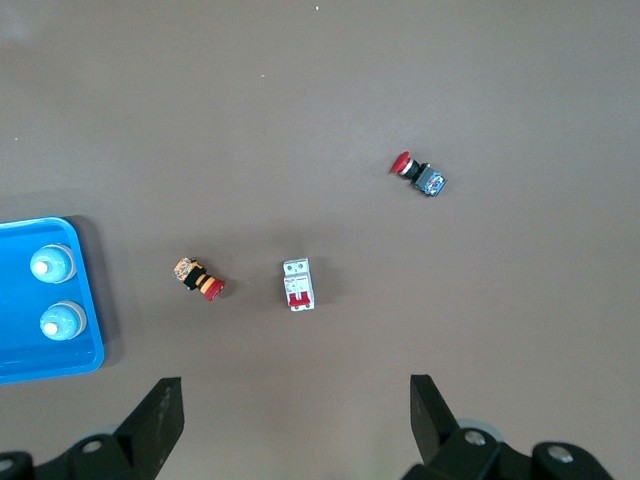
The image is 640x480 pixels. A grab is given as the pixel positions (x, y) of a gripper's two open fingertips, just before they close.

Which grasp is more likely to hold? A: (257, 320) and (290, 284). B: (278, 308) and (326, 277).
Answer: B

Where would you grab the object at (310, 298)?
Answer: [[281, 286], [318, 280]]

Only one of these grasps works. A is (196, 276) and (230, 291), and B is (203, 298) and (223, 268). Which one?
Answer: B

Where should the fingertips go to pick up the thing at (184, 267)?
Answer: [[188, 296], [214, 256]]

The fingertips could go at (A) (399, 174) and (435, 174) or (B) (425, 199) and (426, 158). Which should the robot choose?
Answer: B

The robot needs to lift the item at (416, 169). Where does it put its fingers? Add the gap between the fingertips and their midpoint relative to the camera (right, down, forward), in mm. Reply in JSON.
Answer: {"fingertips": [[406, 189], [428, 159]], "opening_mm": 57, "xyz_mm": [148, -104, 602]}

